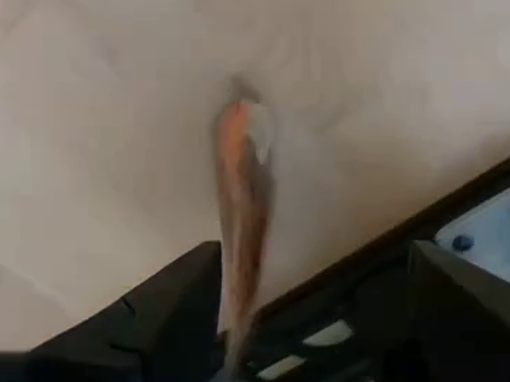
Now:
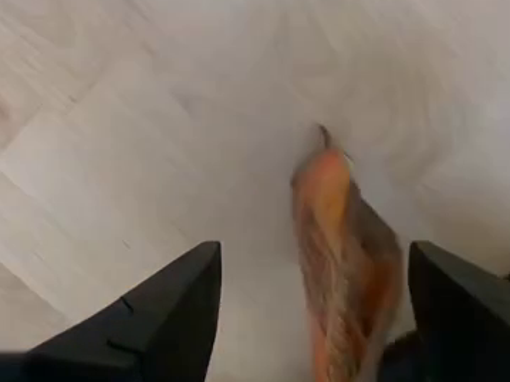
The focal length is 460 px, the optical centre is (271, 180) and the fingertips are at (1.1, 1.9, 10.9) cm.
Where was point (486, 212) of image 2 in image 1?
[393, 160]
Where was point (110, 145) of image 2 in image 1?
[28, 92]
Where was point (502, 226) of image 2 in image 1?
[408, 173]
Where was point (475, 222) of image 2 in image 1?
[383, 168]
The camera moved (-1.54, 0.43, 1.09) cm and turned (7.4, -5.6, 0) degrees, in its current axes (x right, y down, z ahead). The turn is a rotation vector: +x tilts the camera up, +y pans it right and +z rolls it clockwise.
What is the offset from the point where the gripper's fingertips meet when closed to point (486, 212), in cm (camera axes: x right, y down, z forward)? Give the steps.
In image 1: (393, 160)
Lens distortion: small
With the camera's turn undone = (393, 160) rotated by (-7.4, 5.6, 0) degrees = (443, 220)
Shift in x = 443 - 486 = -43 px
Pixels from centre = 443 - 271 = 172 px
Depth = (focal length × move right - pixels from centre × move ahead) / shift = (460 × (-1.54) - 172 × 1.09) / (-43) = (-708.4 - 187.48) / (-43) = -895.88 / (-43) = 20.8 cm
Right of the camera = (x - centre x) × depth / focal length = (486 - 271) × 20.8 / 460 = 9.7 cm
Down from the camera = (y - centre y) × depth / focal length = (212 - 180) × 20.8 / 460 = 1.4 cm
Offset = (right, down, depth) - fingertips = (9.7, 1.4, 20.8) - (1.1, 1.9, 10.9) = (8.6, -0.5, 9.9) cm
Is that point where the fingertips would close? no
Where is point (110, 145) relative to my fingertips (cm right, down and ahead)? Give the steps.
In image 1: (28, 92)
Lens distortion: small
With the camera's turn undone = (28, 92) rotated by (-7.4, 5.6, 0) degrees = (86, 155)
Shift in x = 86 - 110 = -24 px
Pixels from centre = 86 - 271 = -185 px
Depth = (focal length × move right - pixels from centre × move ahead) / shift = (460 × (-1.54) - (-185) × 1.09) / (-24) = (-708.4 - (-201.65)) / (-24) = -506.75 / (-24) = 21.1 cm
Right of the camera = (x - centre x) × depth / focal length = (110 - 271) × 21.1 / 460 = -7.4 cm
Down from the camera = (y - centre y) × depth / focal length = (145 - 180) × 21.1 / 460 = -1.6 cm
Offset = (right, down, depth) - fingertips = (-7.4, -1.6, 21.1) - (1.1, 1.9, 10.9) = (-8.5, -3.5, 10.2) cm
Is that point where the fingertips would close? no
